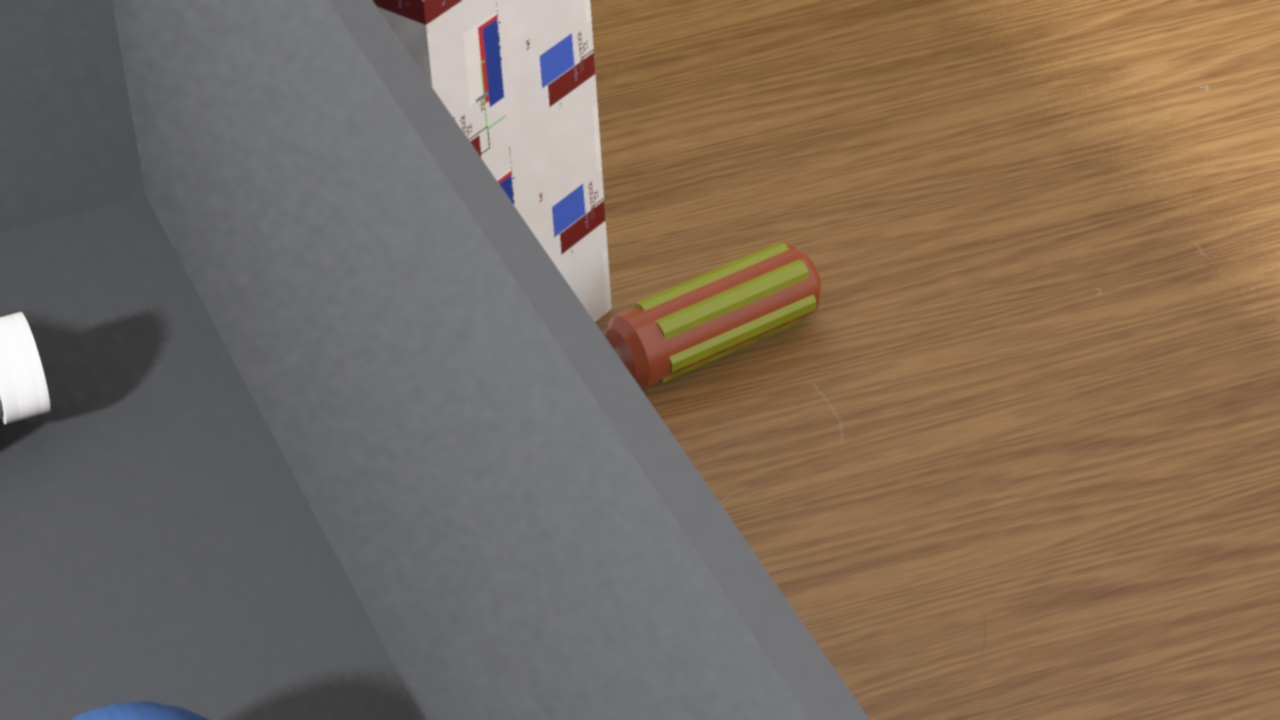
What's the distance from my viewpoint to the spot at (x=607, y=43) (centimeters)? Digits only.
112.1
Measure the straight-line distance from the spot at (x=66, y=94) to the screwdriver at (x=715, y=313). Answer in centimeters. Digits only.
22.4
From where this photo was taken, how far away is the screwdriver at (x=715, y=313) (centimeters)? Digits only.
95.9
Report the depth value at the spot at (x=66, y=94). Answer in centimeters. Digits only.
102.3
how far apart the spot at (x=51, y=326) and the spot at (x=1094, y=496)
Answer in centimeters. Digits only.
32.4
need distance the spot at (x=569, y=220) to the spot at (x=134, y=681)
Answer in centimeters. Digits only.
19.4
